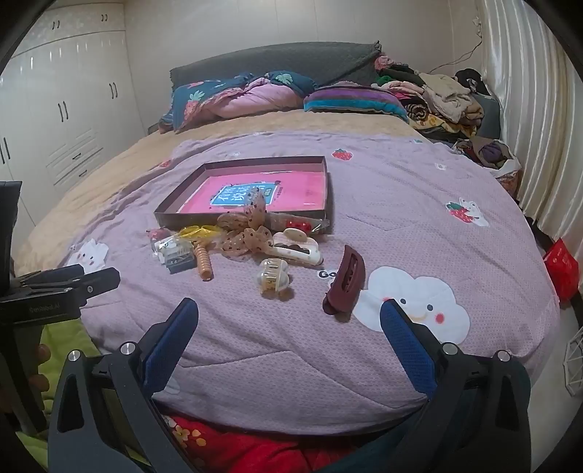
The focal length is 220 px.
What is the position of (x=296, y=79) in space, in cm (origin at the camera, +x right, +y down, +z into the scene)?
(4.2, -103.1, 117.9)

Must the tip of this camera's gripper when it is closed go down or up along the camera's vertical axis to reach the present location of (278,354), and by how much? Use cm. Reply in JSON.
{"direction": "down", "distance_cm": 8.3}

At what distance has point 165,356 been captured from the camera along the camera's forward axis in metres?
0.071

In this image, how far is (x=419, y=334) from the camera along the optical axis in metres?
0.076

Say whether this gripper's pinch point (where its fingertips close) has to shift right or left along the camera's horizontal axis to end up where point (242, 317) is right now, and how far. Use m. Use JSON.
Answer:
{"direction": "left", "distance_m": 0.053}

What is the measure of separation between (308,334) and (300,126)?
894 millimetres

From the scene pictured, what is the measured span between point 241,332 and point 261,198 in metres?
0.163

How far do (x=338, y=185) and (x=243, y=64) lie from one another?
205.4 cm

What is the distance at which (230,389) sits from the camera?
20.3 centimetres

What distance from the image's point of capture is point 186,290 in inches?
10.33

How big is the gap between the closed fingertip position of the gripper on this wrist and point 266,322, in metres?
0.113

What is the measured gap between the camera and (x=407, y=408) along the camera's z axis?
16.5 cm

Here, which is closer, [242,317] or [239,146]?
[242,317]

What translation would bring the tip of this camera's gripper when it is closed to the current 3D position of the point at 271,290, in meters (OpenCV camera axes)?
(-0.022, 0.023, 0.129)

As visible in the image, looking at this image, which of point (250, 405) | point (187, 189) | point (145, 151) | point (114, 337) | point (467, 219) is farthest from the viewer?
point (145, 151)

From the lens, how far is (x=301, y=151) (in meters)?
0.602

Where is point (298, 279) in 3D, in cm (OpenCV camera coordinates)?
(1.1, 4.9, 27.0)

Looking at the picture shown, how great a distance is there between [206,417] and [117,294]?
8.74 inches

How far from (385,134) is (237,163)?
58.8 centimetres

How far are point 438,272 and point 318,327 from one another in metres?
0.176

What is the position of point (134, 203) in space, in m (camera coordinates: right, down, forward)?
(-0.404, -0.092, 0.477)

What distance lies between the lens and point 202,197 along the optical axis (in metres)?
0.453

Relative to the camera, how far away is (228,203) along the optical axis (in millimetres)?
414

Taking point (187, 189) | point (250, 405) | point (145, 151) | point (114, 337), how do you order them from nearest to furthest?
1. point (250, 405)
2. point (114, 337)
3. point (187, 189)
4. point (145, 151)

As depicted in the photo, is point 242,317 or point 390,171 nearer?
point 242,317

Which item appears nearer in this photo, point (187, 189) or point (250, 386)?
point (250, 386)

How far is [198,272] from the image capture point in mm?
289
